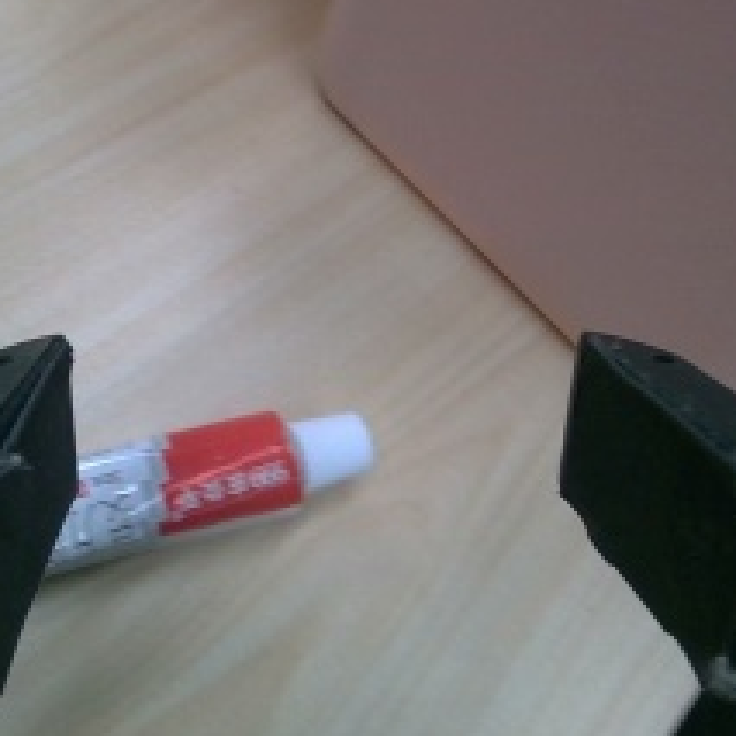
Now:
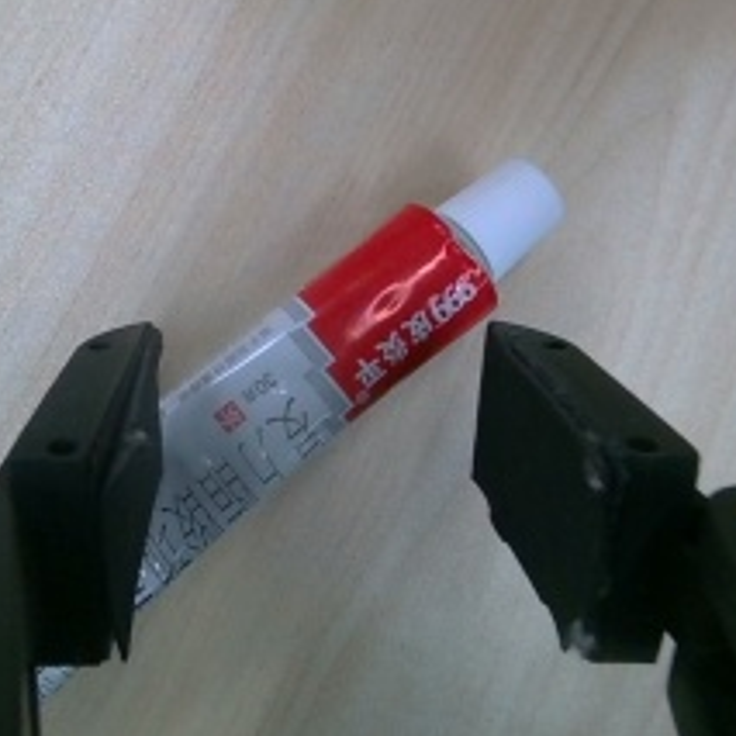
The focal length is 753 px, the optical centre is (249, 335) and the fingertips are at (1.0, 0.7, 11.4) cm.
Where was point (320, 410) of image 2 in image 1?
[142, 511]
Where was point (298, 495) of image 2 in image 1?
[106, 601]
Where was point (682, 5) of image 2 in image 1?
[519, 380]
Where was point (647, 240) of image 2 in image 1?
[459, 525]
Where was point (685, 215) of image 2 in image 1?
[494, 519]
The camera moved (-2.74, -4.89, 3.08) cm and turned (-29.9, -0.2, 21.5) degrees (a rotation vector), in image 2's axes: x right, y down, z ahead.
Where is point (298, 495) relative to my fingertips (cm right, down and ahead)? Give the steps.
In image 1: (106, 601)
Lens distortion: small
With the camera's turn undone = (106, 601) rotated by (29.9, 0.2, -21.5) degrees = (146, 237)
Shift in y = 237 − 495 = -258 px
Pixels from centre = 237 − 335 = -98 px
Depth = (focal length × move down − pixels from centre × move ahead) / shift = (753 × (-4.89) − (-98) × 3.08) / (-258) = (-3682.17 − (-301.84)) / (-258) = -3380.33 / (-258) = 13.1 cm
Right of the camera = (x − centre x) × depth / focal length = (298 − 249) × 13.1 / 753 = 0.9 cm
Down from the camera = (y − centre y) × depth / focal length = (495 − 335) × 13.1 / 753 = 2.8 cm
From the fingertips = (right, down, depth) − fingertips = (0.9, 2.8, 13.1) − (1.0, 0.7, 11.4) = (-0.1, 2.1, 1.7) cm
Between the fingers? no
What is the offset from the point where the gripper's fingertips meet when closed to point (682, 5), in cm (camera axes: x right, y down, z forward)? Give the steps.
In image 1: (519, 380)
Lens distortion: small
With the camera's turn undone = (519, 380) rotated by (29.9, 0.2, -21.5) degrees = (479, -158)
Shift in x = 479 − 682 = -203 px
Pixels from centre = 479 − 249 = 230 px
Depth = (focal length × move right − pixels from centre × move ahead) / shift = (753 × (-2.74) − 230 × 3.08) / (-203) = (-2063.22 − 708.4) / (-203) = -2771.62 / (-203) = 13.7 cm
Right of the camera = (x − centre x) × depth / focal length = (682 − 249) × 13.7 / 753 = 7.9 cm
Down from the camera = (y − centre y) × depth / focal length = (5 − 335) × 13.7 / 753 = -6.0 cm
From the fingertips = (right, down, depth) − fingertips = (7.9, -6.0, 13.7) − (1.0, 0.7, 11.4) = (6.9, -6.7, 2.3) cm
Between the fingers? no
